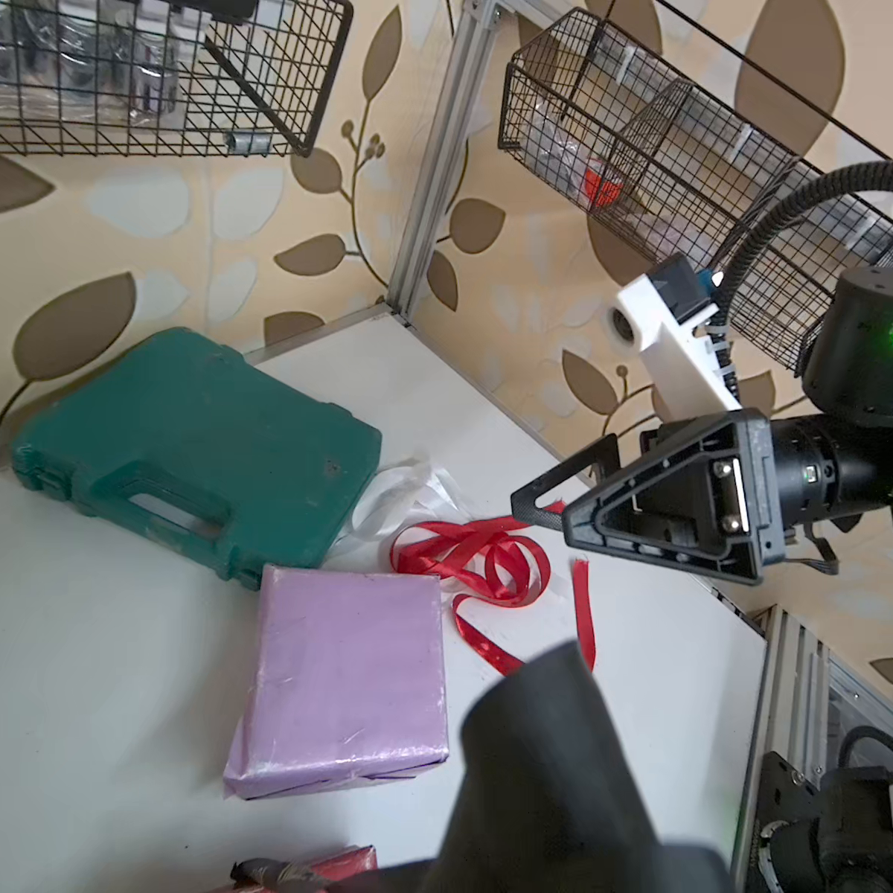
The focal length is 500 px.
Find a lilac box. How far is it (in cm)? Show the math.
Pixel: (344, 720)
Edges: (253, 681), (444, 694)
Size in pixels = √((444 − 253)² + (694 − 681)²) = 191 px
Actual size ≈ 13.2 cm
Distance = focal length × actual size ÷ size in pixels = 500 × 13.2 ÷ 191 = 34.6 cm
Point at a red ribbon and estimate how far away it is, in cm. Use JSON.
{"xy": [438, 556], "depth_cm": 53.6}
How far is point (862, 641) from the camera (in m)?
0.688
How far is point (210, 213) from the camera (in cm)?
47.4
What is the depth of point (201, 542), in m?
0.411
